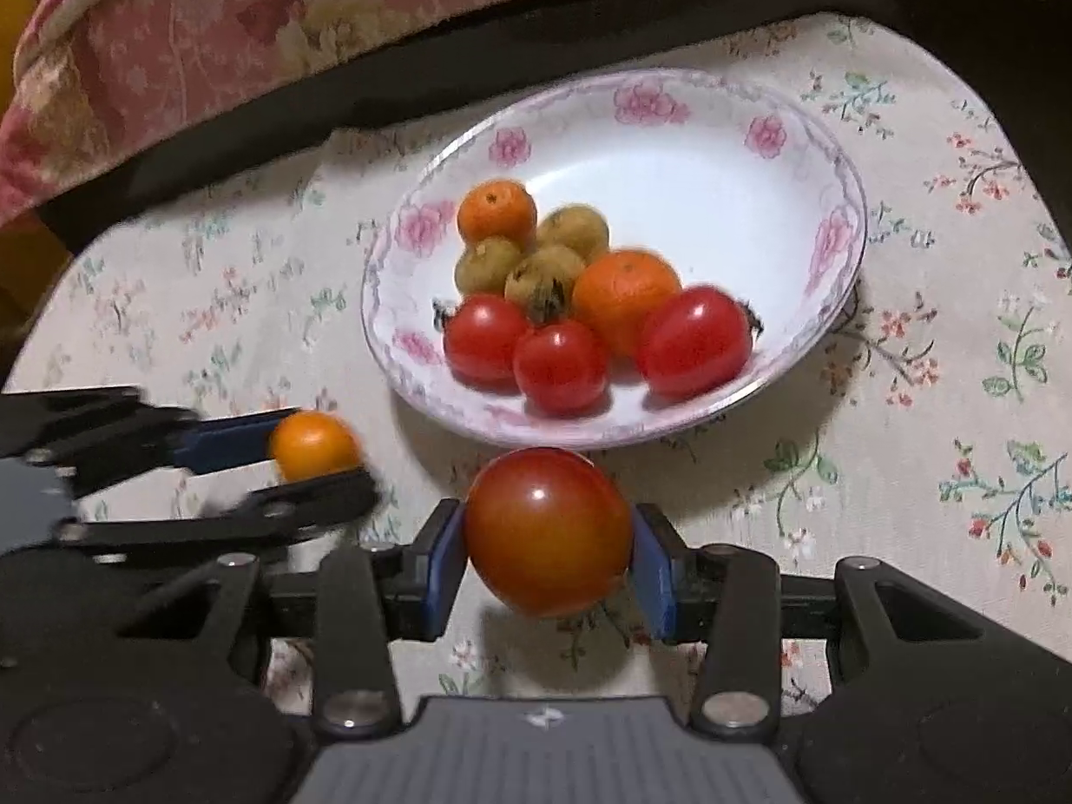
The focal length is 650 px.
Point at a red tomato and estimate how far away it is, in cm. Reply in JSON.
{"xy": [694, 341], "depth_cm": 17.6}
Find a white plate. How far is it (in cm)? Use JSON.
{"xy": [709, 173], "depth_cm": 25.1}
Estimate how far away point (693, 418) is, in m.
0.165
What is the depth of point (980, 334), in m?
0.182
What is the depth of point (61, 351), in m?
0.358
